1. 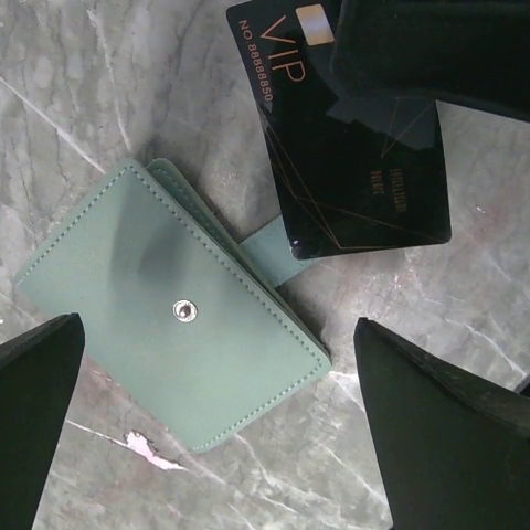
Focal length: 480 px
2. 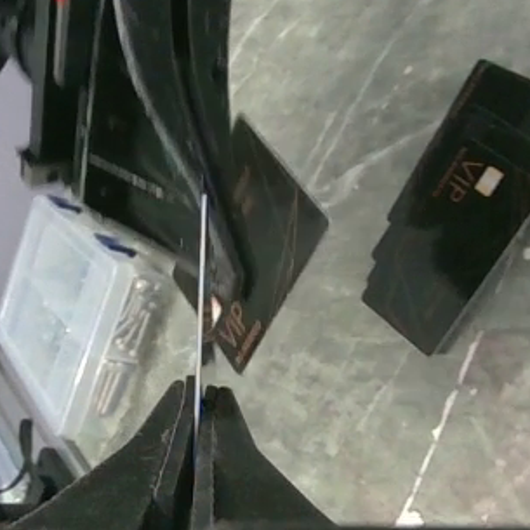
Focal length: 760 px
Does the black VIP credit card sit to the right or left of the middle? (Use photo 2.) Right
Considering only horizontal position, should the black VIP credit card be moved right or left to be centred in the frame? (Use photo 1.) Left
